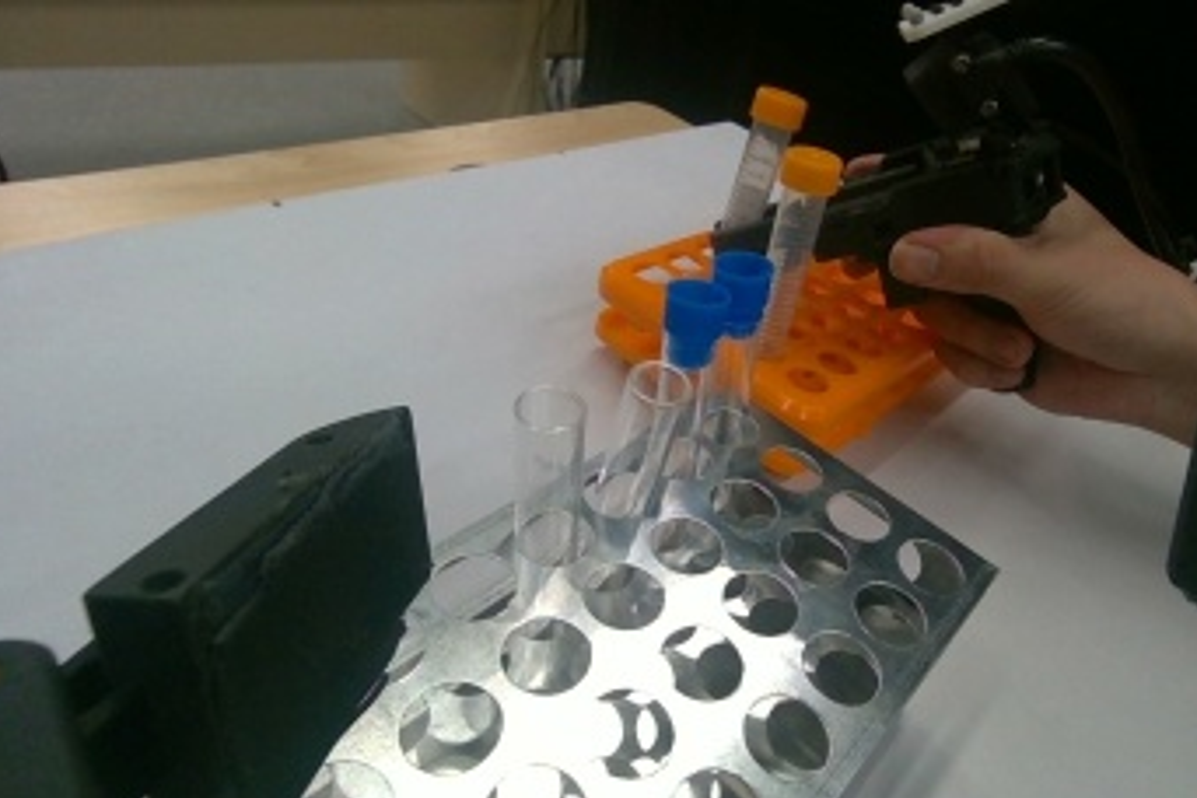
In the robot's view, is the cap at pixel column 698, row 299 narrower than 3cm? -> Yes
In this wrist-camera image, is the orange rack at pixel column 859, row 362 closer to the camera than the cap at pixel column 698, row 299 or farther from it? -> Farther
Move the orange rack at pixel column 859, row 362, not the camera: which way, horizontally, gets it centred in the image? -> Left
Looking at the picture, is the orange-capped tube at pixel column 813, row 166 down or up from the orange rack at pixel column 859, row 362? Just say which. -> Up
